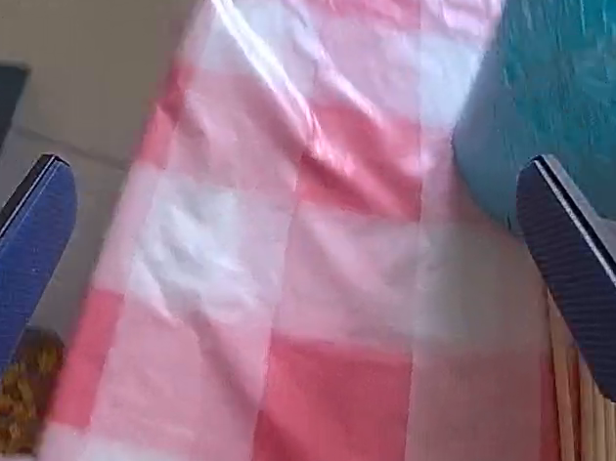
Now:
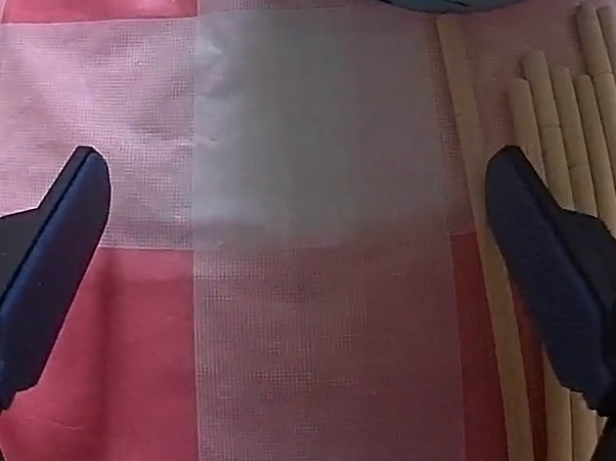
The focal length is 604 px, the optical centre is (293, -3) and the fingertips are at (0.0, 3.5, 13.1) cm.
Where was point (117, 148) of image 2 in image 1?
[371, 290]
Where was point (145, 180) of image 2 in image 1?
[386, 309]
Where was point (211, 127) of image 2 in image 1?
[426, 286]
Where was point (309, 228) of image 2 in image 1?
[476, 346]
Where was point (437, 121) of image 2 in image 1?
[540, 301]
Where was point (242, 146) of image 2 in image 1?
[442, 298]
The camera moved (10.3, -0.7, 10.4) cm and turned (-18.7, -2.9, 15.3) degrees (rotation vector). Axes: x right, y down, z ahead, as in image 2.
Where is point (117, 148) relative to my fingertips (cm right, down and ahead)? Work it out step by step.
In image 1: (371, 290)
Lens distortion: too large to triangulate
Estimated depth ≈ 13.2 cm
Right of the camera ≈ -4.0 cm
Down from the camera ≈ 3.5 cm
Offset = (right, down, depth) − fingertips = (-4.0, 3.5, 13.2) − (0.0, 3.5, 13.1) = (-4.0, 0.0, 0.1) cm
If I closed now, would that point be between the fingertips? maybe
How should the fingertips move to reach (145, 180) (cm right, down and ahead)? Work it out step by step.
In image 1: (386, 309)
Lens distortion: too large to triangulate
Estimated depth ≈ 12.8 cm
Right of the camera ≈ -3.3 cm
Down from the camera ≈ 4.1 cm
Offset = (right, down, depth) − fingertips = (-3.3, 4.1, 12.8) − (0.0, 3.5, 13.1) = (-3.3, 0.6, -0.3) cm
If I closed now, would that point be between the fingertips? maybe
